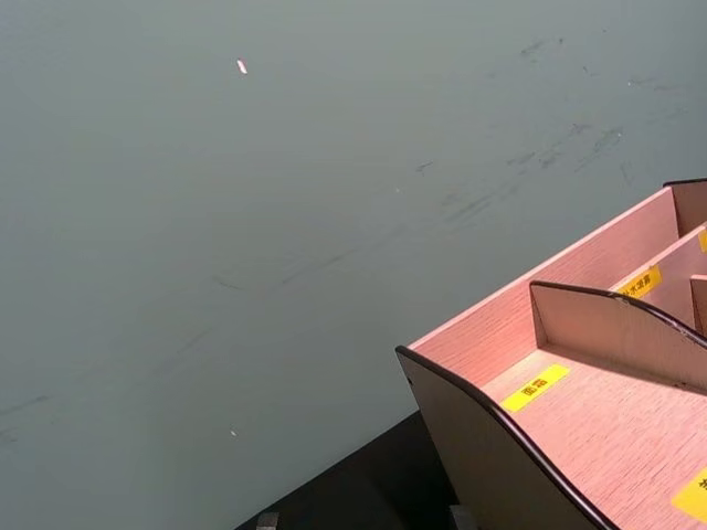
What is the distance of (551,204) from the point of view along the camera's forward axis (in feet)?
1.500

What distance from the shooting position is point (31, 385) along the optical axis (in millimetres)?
335

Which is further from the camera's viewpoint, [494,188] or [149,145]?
[494,188]

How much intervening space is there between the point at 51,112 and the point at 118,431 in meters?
0.256

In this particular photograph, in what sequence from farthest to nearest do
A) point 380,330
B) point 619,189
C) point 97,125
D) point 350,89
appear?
point 619,189, point 380,330, point 350,89, point 97,125

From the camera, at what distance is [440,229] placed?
42.1cm

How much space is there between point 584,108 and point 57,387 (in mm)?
549

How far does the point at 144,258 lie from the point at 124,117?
10.7 cm

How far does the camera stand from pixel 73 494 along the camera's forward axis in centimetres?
36.1

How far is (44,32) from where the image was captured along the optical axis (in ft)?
0.960

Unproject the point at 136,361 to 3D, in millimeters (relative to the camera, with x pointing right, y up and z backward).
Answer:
(-180, -85, -356)

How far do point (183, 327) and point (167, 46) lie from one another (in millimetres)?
218

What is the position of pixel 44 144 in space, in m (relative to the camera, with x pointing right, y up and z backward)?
(-0.220, 0.081, -0.306)

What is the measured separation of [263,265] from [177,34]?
0.615ft

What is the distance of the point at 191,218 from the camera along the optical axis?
1.140 feet

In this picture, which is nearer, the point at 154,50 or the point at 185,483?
the point at 154,50

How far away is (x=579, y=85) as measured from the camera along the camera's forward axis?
440mm

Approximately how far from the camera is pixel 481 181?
0.425m

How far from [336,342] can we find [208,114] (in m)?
0.226

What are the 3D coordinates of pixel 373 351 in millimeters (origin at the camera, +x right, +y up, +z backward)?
(18, -91, -423)

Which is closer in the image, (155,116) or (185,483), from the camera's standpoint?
(155,116)

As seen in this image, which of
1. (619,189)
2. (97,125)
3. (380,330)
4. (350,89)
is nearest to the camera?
(97,125)

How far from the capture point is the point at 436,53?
385 millimetres
